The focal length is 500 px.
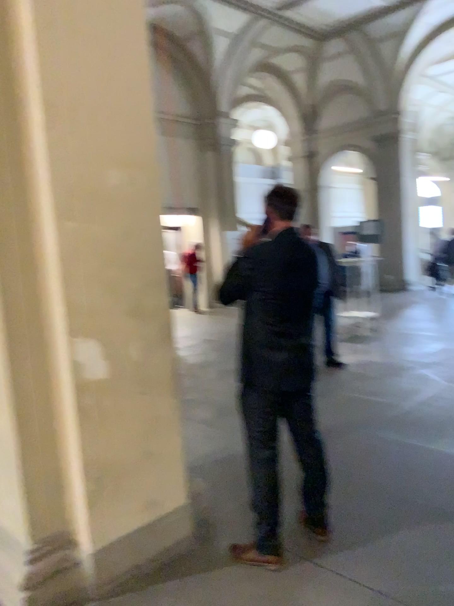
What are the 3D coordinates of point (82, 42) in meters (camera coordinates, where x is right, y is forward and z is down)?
(-0.62, 2.15, -1.10)

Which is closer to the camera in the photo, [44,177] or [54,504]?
[44,177]

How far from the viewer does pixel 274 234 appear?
229 centimetres

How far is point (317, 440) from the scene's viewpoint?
255 cm

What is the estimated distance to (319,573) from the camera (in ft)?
7.50

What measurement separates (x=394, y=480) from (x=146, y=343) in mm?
1823

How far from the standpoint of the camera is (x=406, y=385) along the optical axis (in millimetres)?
4930

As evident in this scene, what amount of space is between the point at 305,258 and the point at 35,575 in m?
1.81

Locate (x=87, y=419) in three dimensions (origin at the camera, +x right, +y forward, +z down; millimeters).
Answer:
(-614, 2203, 514)

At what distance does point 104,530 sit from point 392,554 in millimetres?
1358

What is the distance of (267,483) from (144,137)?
171 cm

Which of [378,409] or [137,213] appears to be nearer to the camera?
[137,213]

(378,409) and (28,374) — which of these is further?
(378,409)

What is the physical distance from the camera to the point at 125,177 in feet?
7.58

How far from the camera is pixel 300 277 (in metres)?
2.31

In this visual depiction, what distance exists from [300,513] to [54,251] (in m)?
1.89

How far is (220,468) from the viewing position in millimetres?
3449

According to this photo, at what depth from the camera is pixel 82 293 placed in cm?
218

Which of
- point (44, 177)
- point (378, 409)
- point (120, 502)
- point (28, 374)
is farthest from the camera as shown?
point (378, 409)

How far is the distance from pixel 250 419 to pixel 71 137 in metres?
1.47

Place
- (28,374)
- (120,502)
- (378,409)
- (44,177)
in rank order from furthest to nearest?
1. (378,409)
2. (120,502)
3. (28,374)
4. (44,177)

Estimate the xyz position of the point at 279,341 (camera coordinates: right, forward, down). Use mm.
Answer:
(234, 2305, 181)

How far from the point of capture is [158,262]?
2.44 m
